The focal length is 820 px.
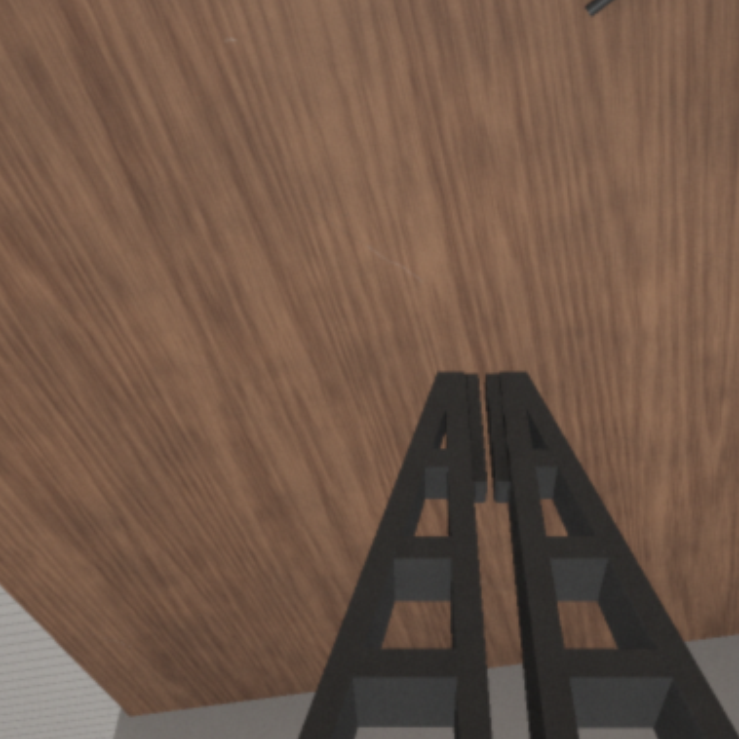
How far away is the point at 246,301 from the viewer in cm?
47.0

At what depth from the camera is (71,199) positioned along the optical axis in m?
0.427

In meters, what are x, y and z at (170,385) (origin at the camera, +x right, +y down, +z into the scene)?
(-0.122, 0.009, 0.515)

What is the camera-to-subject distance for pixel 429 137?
39.8 cm

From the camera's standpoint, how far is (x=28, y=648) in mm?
1951

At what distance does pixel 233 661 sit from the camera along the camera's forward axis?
74.4 cm

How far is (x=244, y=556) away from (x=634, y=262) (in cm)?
36.6

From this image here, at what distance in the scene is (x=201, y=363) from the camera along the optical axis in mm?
503

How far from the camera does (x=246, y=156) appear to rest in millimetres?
408

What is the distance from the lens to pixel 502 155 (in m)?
0.404

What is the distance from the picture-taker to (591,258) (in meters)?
0.445

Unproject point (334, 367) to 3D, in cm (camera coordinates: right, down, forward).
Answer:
(-2.1, -0.1, 50.3)

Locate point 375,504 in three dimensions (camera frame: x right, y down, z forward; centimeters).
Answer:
(0.5, 9.5, 59.2)
